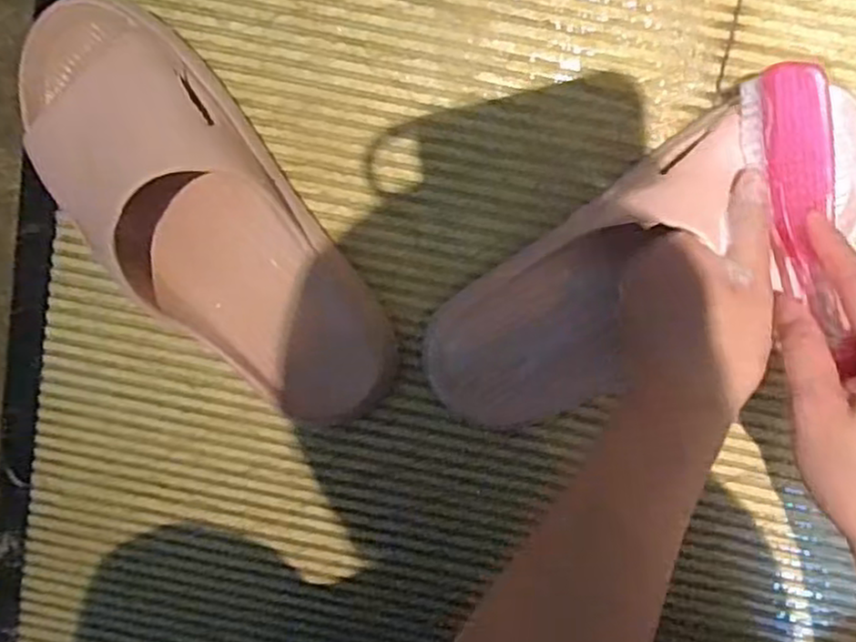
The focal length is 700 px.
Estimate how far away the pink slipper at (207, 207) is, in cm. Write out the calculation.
Edge pixels: (42, 11), (344, 421)
Actual size parallel to the image plane ≈ 26.8 cm
Size in pixels = √((344 − 42)² + (421 − 11)²) = 509 px
Distance = focal length × actual size / size in pixels = 700 × 26.8 / 509 = 36.9 cm
